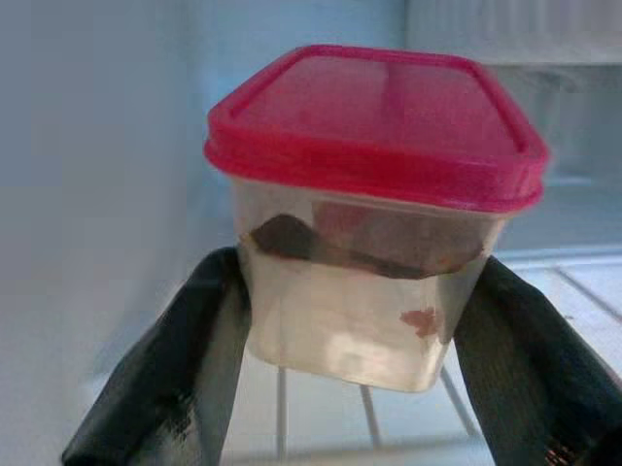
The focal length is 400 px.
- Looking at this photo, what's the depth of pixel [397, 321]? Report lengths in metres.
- Roughly 0.088 metres.
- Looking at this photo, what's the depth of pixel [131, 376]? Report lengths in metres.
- Roughly 0.061 metres.
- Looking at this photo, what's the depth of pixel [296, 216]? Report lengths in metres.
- Roughly 0.072 metres.
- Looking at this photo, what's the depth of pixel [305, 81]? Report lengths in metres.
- Roughly 0.096 metres.
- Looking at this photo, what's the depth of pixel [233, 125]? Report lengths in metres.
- Roughly 0.066 metres.
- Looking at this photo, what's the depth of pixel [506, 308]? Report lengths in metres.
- Roughly 0.073 metres.
